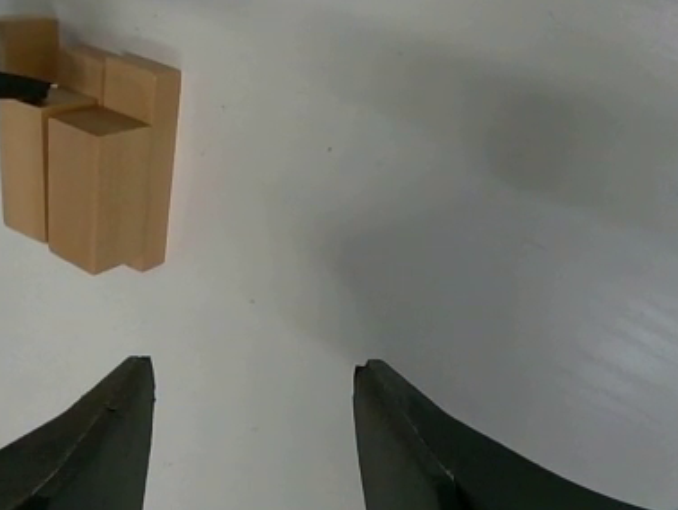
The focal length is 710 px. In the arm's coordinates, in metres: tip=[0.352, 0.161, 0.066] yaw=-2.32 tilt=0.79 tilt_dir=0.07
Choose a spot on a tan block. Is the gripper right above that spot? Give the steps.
Tan block: at (24, 153)
Where the gripper would land: (417, 267)
Error right in the image ~ -0.131 m
Error up in the image ~ 0.027 m
Image right, in the arm's axes = (cos(yaw), sin(yaw)) = (cos(-2.32), sin(-2.32)) = (-0.681, -0.732)
Image up, in the arm's axes = (-sin(yaw), cos(yaw)) = (0.732, -0.681)
Move = error right * image right + error up * image up = -0.131 * (-0.681, -0.732) + 0.027 * (0.732, -0.681) = (0.109, 0.078) m
Target = tip + move = (0.352, 0.161) + (0.109, 0.078) = (0.461, 0.239) m
Distance to move = sqrt(0.109**2 + 0.078**2) = 0.134 m
Lined up (within 0.02 m)? 0.134 >= 0.02, so no
